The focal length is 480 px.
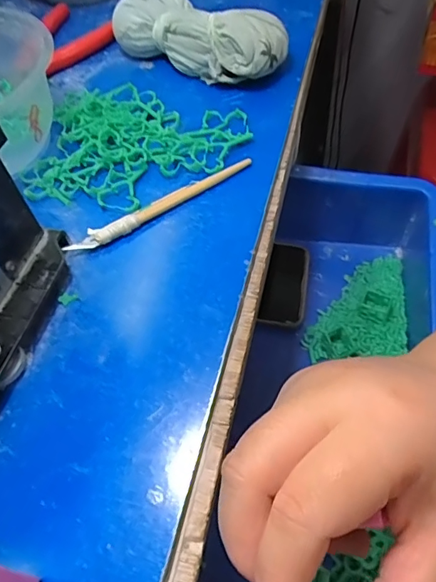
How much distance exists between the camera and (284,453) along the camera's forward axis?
0.465 feet

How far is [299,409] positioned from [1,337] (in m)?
0.152

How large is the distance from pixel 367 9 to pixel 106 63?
0.599 m

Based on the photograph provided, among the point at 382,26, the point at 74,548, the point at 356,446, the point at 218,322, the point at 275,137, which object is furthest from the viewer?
the point at 382,26

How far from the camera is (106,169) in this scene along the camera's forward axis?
12.02 inches

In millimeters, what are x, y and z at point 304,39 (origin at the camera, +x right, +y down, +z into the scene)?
(67, -195, 373)

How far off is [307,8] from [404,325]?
0.271 m

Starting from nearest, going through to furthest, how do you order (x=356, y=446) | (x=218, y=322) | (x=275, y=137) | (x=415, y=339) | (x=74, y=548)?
(x=356, y=446) < (x=74, y=548) < (x=218, y=322) < (x=275, y=137) < (x=415, y=339)

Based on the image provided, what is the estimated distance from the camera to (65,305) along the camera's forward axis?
0.254 m

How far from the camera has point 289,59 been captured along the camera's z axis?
357mm

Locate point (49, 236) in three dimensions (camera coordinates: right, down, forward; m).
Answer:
(-0.092, -0.030, 0.264)

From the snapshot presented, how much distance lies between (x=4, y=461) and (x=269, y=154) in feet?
0.744

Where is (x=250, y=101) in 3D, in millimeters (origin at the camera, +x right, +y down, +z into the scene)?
(23, -131, 334)

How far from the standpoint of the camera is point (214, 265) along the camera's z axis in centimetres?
25.8

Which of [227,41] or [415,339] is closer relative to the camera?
[227,41]

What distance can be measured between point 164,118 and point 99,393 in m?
0.194

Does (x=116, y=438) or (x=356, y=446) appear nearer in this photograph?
(x=356, y=446)

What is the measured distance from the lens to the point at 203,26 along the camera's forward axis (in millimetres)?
327

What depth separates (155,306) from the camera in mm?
248

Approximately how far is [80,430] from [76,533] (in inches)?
1.65

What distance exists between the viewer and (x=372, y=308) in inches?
15.39

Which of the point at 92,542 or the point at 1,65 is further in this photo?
the point at 1,65

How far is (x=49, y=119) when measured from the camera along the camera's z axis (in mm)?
328
